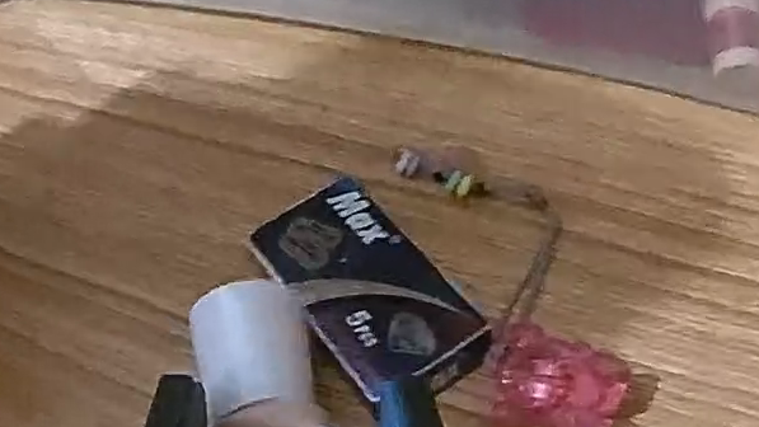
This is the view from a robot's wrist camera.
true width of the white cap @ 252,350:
2 centimeters.
